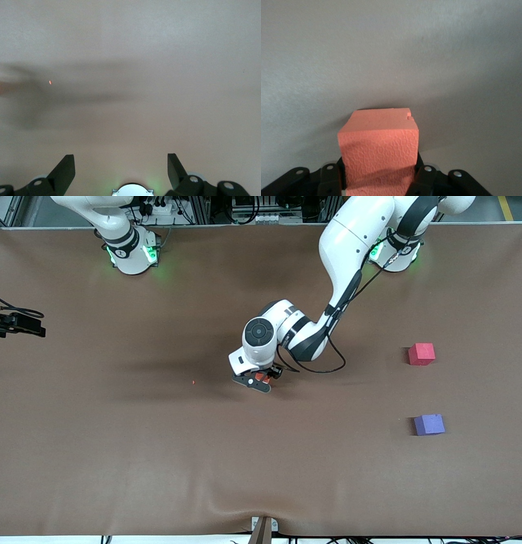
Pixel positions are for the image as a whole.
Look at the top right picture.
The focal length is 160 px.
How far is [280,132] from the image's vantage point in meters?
0.17

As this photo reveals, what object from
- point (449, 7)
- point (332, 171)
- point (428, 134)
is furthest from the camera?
point (428, 134)

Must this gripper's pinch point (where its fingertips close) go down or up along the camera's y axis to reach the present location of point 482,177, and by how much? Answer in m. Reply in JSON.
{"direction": "down", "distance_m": 0.032}

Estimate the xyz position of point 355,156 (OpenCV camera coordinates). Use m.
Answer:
(-0.028, 0.044, 0.121)

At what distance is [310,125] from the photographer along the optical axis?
0.17m

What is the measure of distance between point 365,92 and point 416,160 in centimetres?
8.5

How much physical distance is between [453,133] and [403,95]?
0.237ft

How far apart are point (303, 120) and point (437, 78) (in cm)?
15.2

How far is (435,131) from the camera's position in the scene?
0.18 meters

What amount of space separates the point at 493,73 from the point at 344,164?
0.553 ft

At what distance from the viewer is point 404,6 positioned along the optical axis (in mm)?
150

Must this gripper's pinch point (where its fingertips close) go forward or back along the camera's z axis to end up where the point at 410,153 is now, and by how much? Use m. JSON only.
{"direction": "back", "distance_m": 0.042}

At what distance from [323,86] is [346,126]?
0.06m

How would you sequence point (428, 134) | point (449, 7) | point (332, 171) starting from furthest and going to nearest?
point (428, 134)
point (449, 7)
point (332, 171)

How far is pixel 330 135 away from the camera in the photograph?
0.581 ft

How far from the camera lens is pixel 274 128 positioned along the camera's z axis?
0.571 feet

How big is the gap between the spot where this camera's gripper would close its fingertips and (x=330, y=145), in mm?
64

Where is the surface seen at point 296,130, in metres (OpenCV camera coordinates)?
(-0.107, 0.034, 0.175)

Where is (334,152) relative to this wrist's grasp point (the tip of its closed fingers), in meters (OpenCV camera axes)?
(-0.057, -0.002, 0.017)

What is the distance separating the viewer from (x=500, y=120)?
17.6 centimetres

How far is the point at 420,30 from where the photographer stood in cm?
15.5

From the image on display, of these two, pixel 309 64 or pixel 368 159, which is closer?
pixel 368 159

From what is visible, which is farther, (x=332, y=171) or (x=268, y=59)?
(x=268, y=59)

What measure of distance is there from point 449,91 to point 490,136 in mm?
73

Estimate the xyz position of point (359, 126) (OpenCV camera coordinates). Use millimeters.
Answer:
(-26, 21, 125)

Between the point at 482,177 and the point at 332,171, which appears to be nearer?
the point at 332,171

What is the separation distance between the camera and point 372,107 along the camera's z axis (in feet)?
0.56
